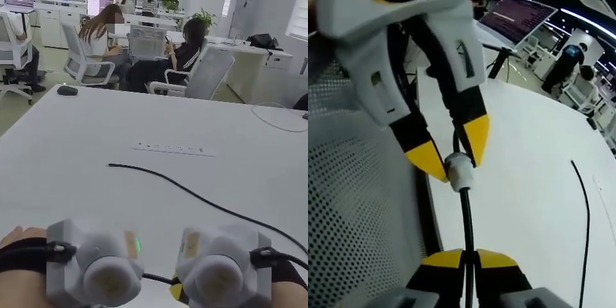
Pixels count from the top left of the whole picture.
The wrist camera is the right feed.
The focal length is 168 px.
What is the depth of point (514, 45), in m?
0.432
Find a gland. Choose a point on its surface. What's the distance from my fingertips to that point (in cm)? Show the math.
Where the fingertips would meet: pixel (476, 253), depth ≈ 12.5 cm
Gland: pixel (458, 171), depth ≈ 11.8 cm
Ahead = object depth - fingertip depth = 11.8 - 12.5 = -0.7 cm
Right of the fingertips ≈ -1.4 cm
Down from the fingertips ≈ -6.6 cm
Straight-line distance = sqrt(ahead^2 + right^2 + down^2) = sqrt((-0.7)^2 + (-1.4)^2 + (-6.6)^2) = 6.8 cm
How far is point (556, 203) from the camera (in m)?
0.357
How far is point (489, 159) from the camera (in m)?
0.340
